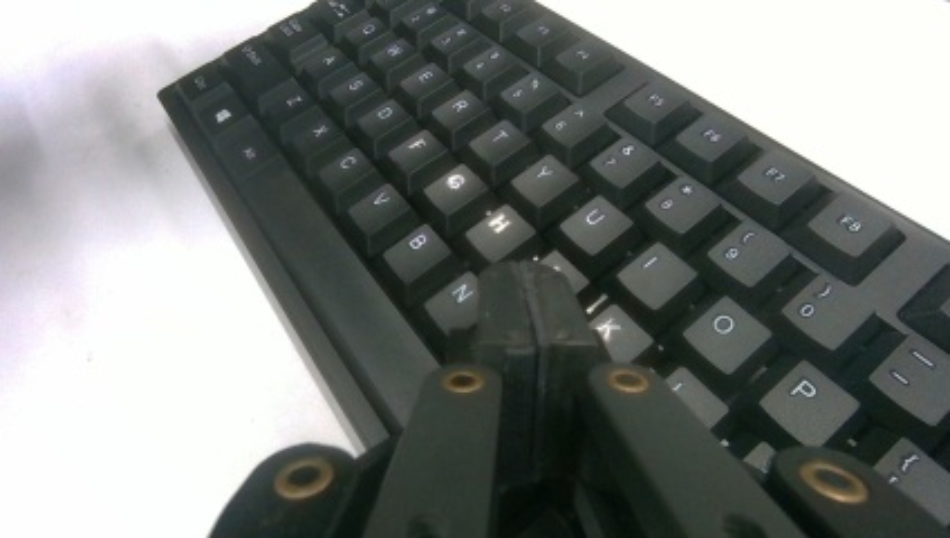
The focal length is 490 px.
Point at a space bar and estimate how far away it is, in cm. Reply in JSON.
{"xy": [386, 357], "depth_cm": 11.1}
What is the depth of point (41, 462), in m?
0.127
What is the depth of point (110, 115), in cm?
19.9
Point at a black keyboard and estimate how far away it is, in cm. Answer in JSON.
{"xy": [426, 140], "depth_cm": 14.1}
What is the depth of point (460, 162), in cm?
14.1
